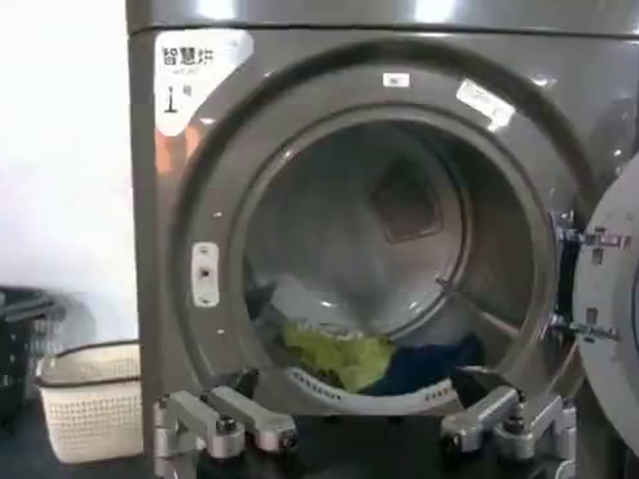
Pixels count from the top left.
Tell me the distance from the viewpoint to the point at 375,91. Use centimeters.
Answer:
26.3 cm
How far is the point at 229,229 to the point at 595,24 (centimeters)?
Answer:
25.8 cm
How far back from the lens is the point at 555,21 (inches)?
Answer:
10.2 in
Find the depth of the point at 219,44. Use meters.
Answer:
0.251 m
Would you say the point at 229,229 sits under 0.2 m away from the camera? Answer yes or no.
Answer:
no
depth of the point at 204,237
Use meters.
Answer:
0.239 m
